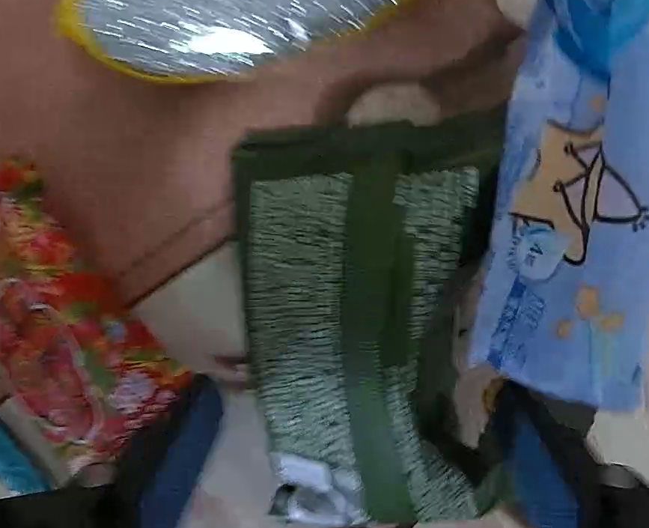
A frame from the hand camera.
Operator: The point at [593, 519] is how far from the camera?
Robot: Roughly 59 mm from the viewpoint.
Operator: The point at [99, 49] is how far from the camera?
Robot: Roughly 111 mm from the viewpoint.
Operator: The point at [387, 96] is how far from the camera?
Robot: Roughly 133 mm from the viewpoint.
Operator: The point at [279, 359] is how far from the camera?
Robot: Roughly 113 mm from the viewpoint.
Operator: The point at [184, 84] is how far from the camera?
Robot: Roughly 145 mm from the viewpoint.
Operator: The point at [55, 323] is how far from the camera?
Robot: Roughly 136 mm from the viewpoint.
